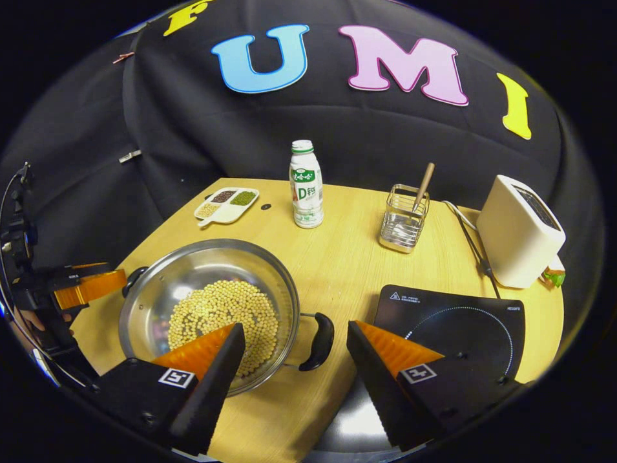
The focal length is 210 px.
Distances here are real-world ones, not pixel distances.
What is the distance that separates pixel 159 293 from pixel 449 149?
886 mm

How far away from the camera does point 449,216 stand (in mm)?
465

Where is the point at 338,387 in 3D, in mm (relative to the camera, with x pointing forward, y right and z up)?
(199, 46, -234)

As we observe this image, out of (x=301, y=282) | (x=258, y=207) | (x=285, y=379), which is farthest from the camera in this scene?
(x=258, y=207)

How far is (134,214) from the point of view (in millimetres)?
737

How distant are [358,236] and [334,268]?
0.353 ft

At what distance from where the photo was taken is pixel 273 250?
0.424 meters

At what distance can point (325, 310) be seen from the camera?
1.000 feet

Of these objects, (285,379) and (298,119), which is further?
(298,119)

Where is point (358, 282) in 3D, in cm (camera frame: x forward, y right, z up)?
(34.2, 8.9, -10.0)

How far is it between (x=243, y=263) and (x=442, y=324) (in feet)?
1.050

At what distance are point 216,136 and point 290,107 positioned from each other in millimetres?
292

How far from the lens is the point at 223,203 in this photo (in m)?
0.567

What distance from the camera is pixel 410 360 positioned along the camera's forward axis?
0.077m

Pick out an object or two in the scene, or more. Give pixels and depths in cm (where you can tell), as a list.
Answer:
- induction cooktop (460, 322)
- wooden table (344, 270): 36.7 cm
- steel pot (208, 309): 28.6 cm

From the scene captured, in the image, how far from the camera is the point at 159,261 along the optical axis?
11.21 inches

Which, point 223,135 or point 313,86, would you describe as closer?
point 313,86

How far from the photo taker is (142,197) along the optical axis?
2.338ft
